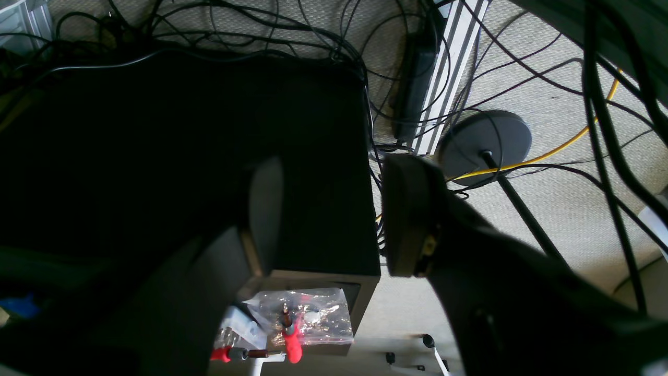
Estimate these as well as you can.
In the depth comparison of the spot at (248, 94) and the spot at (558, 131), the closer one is the spot at (248, 94).
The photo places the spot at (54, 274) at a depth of 23.7 cm.
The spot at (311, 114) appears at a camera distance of 42.3 cm.
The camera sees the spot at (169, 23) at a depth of 53.9 cm.
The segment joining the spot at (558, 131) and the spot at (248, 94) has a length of 73.0 cm.
